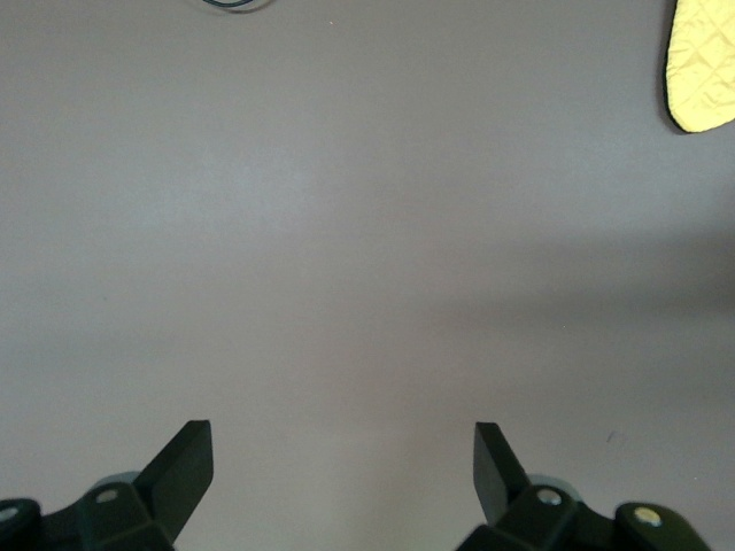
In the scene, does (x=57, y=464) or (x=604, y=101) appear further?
(x=57, y=464)

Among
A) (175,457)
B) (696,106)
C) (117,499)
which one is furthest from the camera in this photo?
(696,106)

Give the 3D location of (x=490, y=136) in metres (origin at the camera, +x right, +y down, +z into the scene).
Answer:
(0.156, -0.189, 0.579)

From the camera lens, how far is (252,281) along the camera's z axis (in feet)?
2.031

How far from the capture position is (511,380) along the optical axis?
62.5cm

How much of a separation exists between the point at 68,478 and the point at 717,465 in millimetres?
961

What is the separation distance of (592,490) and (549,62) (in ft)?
1.966

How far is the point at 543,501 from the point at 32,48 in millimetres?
775

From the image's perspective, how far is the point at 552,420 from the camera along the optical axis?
24.87 inches

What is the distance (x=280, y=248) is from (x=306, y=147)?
0.458 feet

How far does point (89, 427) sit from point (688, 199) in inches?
35.72

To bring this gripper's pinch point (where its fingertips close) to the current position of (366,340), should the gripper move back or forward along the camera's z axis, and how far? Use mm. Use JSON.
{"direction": "forward", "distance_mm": 460}

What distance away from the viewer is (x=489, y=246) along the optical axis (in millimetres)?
599

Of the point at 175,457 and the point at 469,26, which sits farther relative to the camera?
the point at 469,26

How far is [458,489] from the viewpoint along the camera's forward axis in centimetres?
65.3

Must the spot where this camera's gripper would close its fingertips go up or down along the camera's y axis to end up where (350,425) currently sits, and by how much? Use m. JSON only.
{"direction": "down", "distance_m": 0.148}

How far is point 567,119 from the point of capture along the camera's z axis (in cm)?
57.2

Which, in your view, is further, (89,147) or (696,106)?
(89,147)

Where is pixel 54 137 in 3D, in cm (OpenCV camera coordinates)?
(-43.2, -19.6, 60.2)

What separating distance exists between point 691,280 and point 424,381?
1.270 feet

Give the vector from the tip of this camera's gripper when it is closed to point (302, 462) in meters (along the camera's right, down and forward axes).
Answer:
(-0.091, 0.206, 0.492)

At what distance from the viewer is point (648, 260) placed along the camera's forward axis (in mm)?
594

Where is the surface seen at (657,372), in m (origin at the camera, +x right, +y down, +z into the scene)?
(0.400, 0.128, 0.616)

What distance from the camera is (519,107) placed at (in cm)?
57.3

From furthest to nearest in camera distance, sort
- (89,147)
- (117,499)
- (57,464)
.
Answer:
1. (57,464)
2. (89,147)
3. (117,499)

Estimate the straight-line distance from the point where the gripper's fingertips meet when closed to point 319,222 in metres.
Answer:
0.465

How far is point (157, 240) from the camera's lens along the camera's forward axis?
61.7cm
